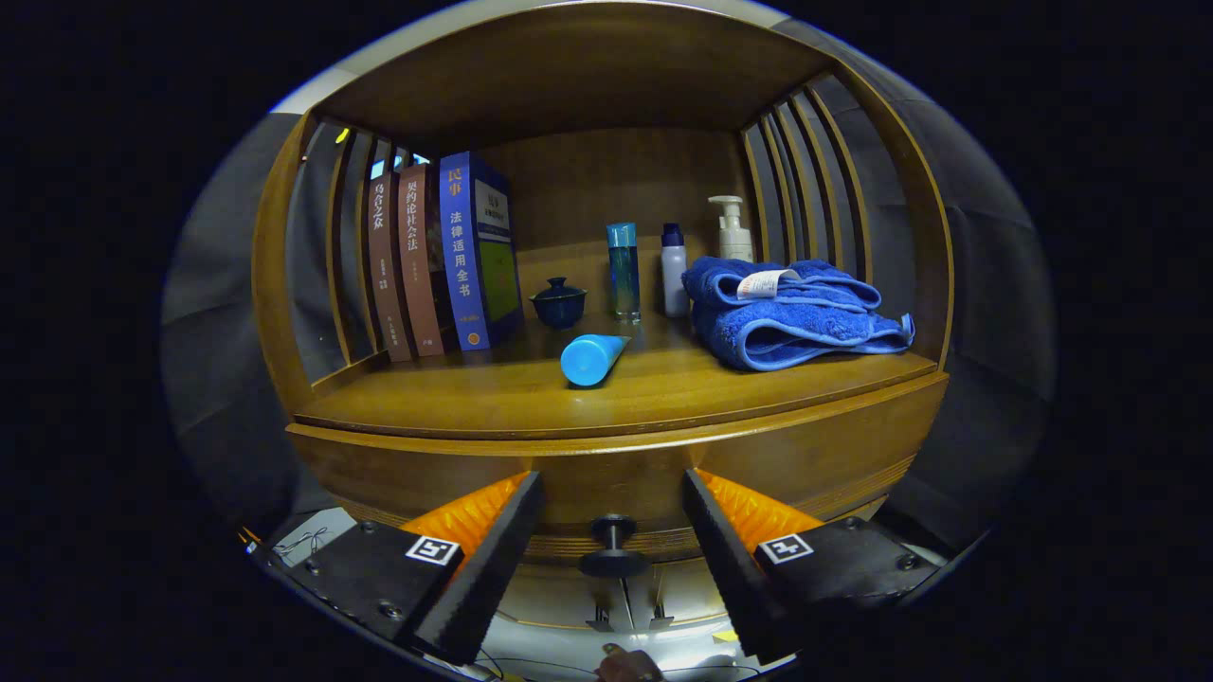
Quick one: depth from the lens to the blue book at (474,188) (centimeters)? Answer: approx. 29.9 centimeters
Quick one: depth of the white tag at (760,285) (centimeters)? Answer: approx. 19.7 centimeters
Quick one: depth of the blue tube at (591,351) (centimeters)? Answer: approx. 19.0 centimeters
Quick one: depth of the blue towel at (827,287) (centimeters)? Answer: approx. 20.1 centimeters
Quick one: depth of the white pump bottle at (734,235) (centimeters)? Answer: approx. 37.6 centimeters
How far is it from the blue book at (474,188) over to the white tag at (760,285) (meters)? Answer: approx. 0.340 meters
